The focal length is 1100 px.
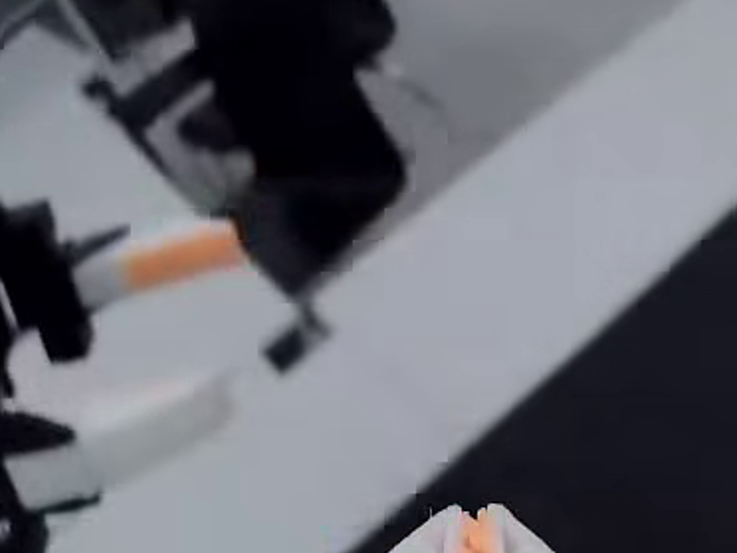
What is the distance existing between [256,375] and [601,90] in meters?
0.359

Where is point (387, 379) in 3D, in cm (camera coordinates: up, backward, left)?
(-6.4, -68.1, -1.2)

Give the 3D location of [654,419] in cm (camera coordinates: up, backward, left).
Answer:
(-7.0, -52.6, -14.1)

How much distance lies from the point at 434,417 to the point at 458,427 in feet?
0.074

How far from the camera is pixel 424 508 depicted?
0.556m

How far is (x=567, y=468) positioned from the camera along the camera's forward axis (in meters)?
0.529

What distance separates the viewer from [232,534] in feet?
2.077

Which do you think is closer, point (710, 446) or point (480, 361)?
point (710, 446)

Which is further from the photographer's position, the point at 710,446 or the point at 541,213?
the point at 541,213

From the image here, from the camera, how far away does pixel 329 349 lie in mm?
747

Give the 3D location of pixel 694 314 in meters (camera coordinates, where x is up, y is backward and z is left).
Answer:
(-0.019, -0.575, -0.176)

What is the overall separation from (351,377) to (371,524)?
0.144m

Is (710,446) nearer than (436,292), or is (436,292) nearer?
(710,446)

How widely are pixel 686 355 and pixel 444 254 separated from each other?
25.4 cm

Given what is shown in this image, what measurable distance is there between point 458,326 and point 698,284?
6.39 inches

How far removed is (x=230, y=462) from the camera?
2.280 ft

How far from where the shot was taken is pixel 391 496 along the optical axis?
589mm

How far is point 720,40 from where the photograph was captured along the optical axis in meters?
0.832

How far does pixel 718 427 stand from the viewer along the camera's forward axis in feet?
1.633

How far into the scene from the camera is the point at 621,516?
1.597ft

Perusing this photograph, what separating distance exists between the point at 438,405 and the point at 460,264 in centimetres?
14.3
